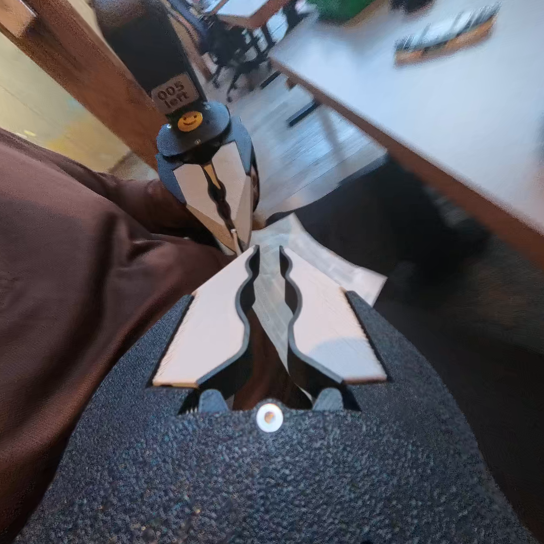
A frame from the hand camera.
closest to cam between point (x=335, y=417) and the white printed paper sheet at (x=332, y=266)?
Point (x=335, y=417) sits closer.
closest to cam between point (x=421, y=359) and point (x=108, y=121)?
Point (x=421, y=359) sits closer.
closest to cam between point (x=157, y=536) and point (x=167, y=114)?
Point (x=157, y=536) sits closer.
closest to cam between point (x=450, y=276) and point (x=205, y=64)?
Point (x=450, y=276) sits closer.
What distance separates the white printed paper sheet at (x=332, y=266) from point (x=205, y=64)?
It comes to 5541 millimetres.
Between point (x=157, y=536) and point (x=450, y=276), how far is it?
Around 955 millimetres.
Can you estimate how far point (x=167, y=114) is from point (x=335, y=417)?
Just about 271 millimetres.
